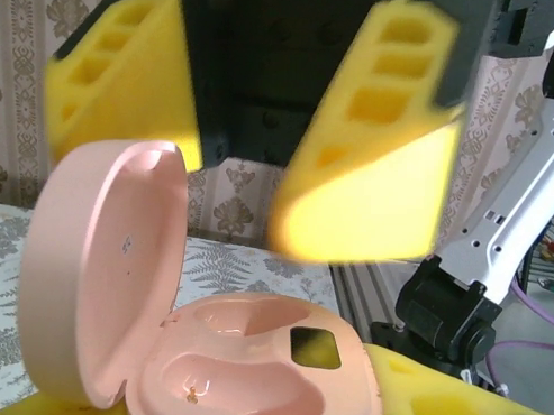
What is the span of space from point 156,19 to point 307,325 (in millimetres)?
89

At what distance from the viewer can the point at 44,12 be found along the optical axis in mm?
611

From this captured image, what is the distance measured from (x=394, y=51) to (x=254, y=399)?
0.235ft

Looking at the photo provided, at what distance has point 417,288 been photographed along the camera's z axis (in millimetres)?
432

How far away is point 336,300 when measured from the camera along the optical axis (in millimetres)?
619

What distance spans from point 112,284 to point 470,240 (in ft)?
1.332

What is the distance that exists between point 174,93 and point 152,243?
0.062 meters

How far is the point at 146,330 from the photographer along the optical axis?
7.6 cm

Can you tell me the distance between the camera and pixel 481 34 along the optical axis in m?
0.090

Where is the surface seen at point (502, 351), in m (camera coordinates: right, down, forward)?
(0.299, 0.192, 0.593)

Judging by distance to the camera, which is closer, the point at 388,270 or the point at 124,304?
the point at 124,304

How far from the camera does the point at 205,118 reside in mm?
149

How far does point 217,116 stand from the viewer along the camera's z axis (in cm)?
15.7

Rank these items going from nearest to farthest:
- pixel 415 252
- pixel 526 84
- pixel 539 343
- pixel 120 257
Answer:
1. pixel 120 257
2. pixel 415 252
3. pixel 539 343
4. pixel 526 84

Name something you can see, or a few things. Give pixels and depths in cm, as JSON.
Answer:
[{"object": "open pink charging case", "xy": [256, 388], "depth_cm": 6.9}]

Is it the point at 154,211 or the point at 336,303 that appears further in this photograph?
the point at 336,303

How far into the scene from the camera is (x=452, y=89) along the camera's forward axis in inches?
3.18

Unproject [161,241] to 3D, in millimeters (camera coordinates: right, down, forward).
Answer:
(-24, 7, 89)
